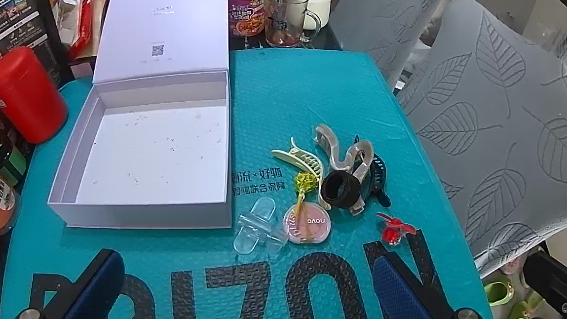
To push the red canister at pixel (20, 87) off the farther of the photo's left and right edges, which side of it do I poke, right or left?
Left.
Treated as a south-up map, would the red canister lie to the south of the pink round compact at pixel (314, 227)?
Yes.
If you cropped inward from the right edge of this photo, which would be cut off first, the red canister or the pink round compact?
The pink round compact.
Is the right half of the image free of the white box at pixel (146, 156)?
Yes.
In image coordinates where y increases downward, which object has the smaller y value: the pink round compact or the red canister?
The red canister.
